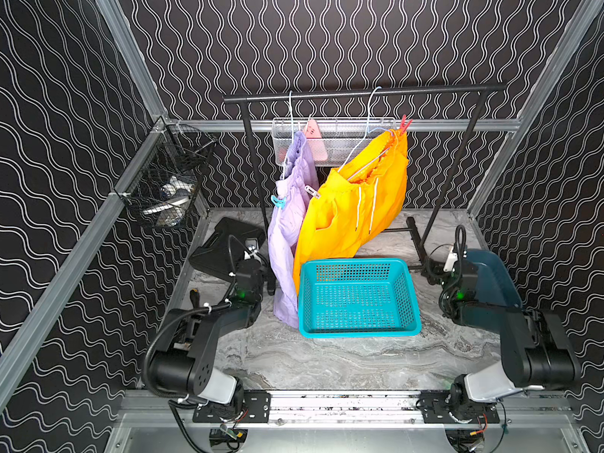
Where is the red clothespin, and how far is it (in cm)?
(404, 126), 79.1 cm
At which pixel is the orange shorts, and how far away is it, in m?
(356, 204), 0.801 m
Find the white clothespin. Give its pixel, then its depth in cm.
(307, 188), 62.9 cm
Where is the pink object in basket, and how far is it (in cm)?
(316, 144), 87.9 cm
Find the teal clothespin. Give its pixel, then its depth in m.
(278, 202), 0.575 m
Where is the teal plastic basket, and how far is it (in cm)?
(339, 298), 97.2 cm
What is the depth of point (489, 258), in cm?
100.6
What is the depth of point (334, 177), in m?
0.662
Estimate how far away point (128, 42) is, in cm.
75.1
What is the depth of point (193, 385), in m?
0.438
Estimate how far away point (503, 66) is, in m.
0.831
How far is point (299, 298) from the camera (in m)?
0.853
